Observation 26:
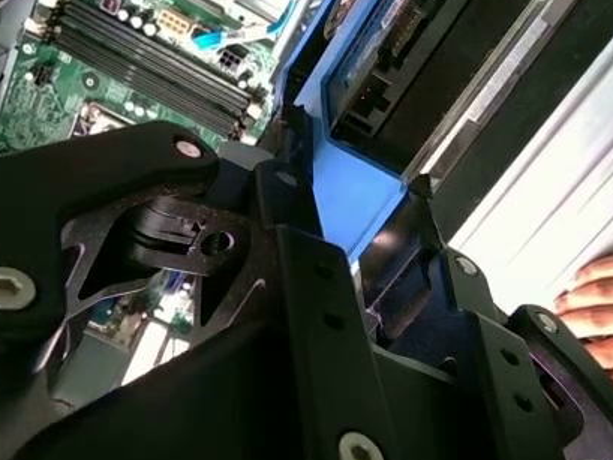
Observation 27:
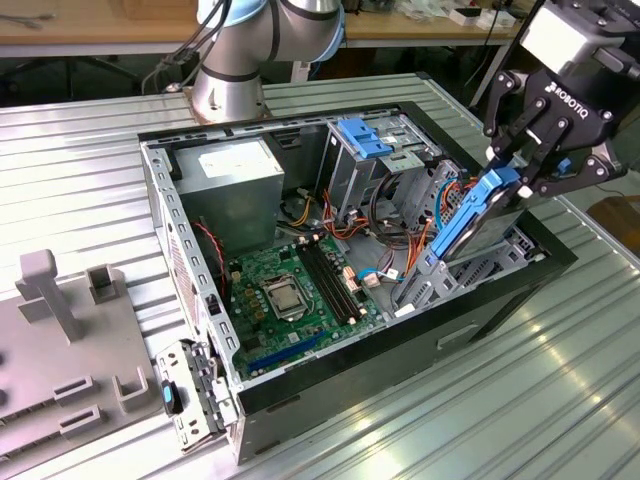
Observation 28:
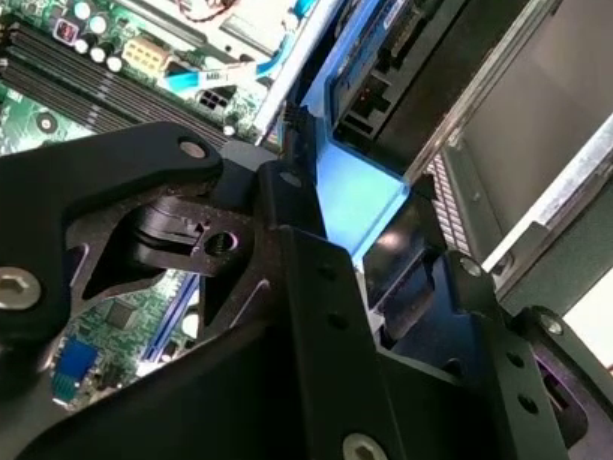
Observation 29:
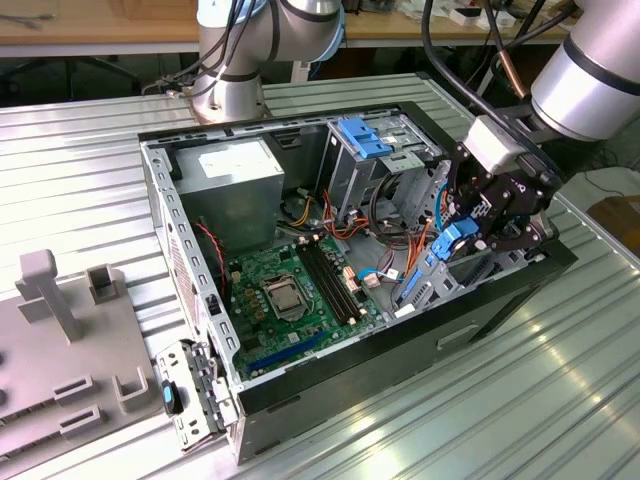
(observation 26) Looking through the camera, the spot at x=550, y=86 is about 21.9 cm away.
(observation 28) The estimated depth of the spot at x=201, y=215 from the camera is 10.5 cm.
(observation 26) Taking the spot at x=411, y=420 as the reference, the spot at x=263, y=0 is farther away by 28.6 cm.
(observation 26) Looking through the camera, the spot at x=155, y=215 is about 10.2 cm away.
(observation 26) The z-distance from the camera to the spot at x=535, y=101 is 22.2 cm.
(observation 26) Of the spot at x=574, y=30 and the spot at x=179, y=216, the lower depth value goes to the spot at x=179, y=216.
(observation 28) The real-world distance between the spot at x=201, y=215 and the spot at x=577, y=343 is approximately 7.6 cm.
